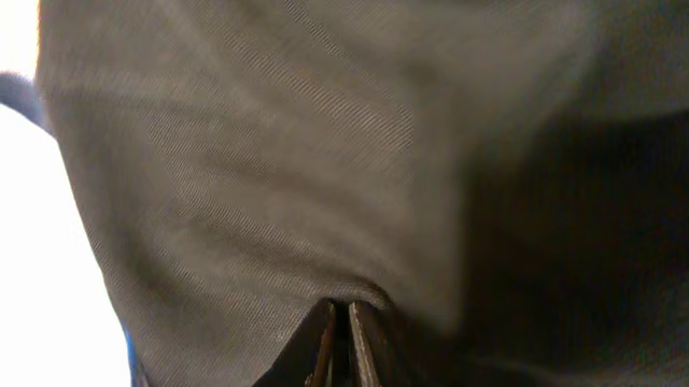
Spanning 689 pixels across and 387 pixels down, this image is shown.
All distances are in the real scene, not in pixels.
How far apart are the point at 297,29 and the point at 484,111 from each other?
0.057m

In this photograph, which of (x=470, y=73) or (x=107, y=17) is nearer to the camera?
(x=470, y=73)

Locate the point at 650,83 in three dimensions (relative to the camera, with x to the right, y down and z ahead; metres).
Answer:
(0.073, -0.026, 0.081)

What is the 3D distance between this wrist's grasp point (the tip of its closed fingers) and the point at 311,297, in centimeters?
1.1

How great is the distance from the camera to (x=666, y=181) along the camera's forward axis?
82 mm

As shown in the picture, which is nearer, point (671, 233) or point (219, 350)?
point (671, 233)

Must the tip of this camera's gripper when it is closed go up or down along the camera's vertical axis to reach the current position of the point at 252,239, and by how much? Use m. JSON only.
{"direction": "up", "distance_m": 0.021}

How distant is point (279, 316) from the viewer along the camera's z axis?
103mm

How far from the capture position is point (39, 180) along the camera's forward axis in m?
0.130

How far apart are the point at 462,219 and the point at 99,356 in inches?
5.31

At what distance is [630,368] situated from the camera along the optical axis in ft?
0.274

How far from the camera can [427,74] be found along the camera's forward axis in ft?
0.304

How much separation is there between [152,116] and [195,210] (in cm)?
3.4

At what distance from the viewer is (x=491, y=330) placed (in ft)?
0.305

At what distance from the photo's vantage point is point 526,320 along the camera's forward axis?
0.092 meters

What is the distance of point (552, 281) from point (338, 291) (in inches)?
2.23

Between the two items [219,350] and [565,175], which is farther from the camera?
[219,350]

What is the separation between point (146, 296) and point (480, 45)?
125mm

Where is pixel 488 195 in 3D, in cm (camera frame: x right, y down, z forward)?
(3.8, 0.1, 9.1)

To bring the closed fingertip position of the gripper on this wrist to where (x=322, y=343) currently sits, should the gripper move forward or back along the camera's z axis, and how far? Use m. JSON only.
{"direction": "back", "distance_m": 0.025}

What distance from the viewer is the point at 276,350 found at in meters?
0.104

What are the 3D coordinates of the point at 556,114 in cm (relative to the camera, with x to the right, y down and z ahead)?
(5.4, -2.0, 8.7)

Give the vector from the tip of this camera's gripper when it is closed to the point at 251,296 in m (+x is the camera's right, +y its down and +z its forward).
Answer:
(-0.027, -0.004, 0.010)

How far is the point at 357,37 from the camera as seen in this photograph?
0.096m

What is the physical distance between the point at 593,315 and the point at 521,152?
0.045 metres
